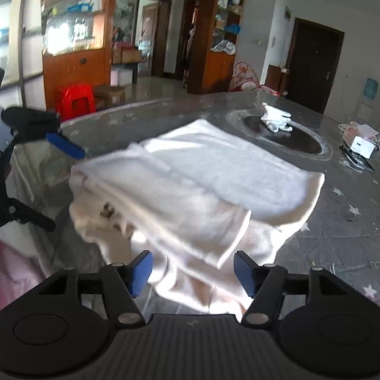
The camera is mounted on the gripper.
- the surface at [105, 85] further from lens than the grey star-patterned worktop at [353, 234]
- Yes
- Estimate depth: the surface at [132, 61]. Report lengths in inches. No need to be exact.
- 140 in
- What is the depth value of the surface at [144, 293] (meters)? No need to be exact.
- 0.17 m
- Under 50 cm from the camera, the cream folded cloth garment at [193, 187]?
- Yes
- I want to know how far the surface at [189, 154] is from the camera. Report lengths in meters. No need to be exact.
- 0.36 m
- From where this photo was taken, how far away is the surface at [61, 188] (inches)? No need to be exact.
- 10 in
